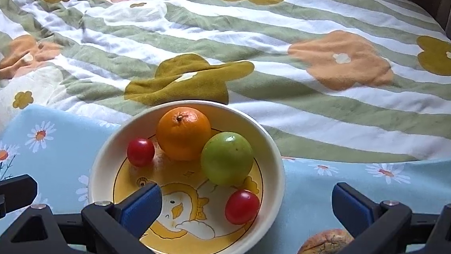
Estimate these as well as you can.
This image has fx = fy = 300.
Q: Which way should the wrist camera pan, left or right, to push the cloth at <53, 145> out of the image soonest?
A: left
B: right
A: B
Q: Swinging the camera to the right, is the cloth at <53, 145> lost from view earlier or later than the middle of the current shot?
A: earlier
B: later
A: A
